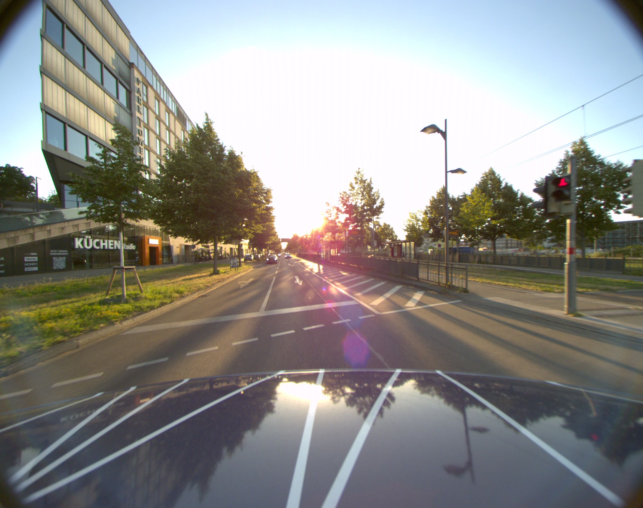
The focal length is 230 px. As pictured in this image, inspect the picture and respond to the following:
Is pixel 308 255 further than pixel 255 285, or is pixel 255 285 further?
pixel 308 255

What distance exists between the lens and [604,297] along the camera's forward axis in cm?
762

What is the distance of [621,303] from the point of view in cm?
663

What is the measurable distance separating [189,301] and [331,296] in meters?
5.54

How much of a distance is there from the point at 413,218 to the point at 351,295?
2645cm

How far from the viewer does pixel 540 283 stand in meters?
10.6

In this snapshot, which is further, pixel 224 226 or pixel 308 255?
pixel 308 255

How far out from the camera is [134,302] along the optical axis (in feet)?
23.5

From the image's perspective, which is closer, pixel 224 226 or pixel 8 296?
pixel 8 296

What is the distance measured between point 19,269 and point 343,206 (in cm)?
2438

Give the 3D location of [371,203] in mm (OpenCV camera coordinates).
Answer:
(4032, -4384, 18804)

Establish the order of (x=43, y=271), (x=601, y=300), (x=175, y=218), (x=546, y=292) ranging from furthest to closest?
(x=43, y=271) > (x=175, y=218) > (x=546, y=292) > (x=601, y=300)

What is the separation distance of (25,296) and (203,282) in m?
6.39

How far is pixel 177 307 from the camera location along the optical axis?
777 centimetres

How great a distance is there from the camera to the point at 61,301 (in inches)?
305

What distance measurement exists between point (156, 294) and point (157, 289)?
1996mm

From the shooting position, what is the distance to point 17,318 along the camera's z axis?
5.95 meters

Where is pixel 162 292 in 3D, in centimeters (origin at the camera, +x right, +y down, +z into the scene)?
(-638, 143, 899)

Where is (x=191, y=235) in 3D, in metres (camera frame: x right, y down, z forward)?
(-9.05, -1.45, 15.60)

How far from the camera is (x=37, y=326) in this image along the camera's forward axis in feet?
16.7

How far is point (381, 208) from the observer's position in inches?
702

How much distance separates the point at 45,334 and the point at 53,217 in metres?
25.7

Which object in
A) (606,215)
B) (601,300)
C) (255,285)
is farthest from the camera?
(606,215)
